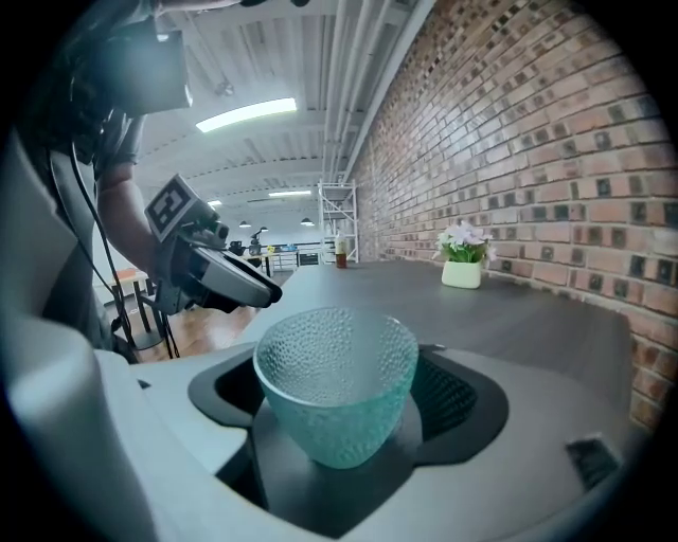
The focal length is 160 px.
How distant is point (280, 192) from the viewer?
12.706 feet

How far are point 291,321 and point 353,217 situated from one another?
2.692 m

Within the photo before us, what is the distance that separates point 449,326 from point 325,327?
238 mm

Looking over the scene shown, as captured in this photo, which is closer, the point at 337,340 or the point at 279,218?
the point at 337,340

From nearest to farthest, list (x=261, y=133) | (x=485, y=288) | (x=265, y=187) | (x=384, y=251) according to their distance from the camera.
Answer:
(x=485, y=288) < (x=384, y=251) < (x=261, y=133) < (x=265, y=187)

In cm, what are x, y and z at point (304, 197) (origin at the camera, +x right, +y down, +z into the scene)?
(-99.6, -198.0, 430.4)

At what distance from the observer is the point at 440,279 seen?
1.723 ft

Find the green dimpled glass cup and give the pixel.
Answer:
(337, 386)

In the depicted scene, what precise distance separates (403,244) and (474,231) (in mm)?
828

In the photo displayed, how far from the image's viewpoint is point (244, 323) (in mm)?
1767

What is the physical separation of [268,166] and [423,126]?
355.9 centimetres

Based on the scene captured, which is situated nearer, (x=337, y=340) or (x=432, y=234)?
(x=337, y=340)

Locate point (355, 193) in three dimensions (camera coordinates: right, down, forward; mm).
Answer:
(264, -1219, 2506)

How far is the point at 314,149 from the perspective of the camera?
2886 mm

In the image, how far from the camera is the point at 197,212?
14.6 cm

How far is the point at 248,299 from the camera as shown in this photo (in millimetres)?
149

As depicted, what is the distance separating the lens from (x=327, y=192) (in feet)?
8.804

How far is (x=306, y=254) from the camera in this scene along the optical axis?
4618mm
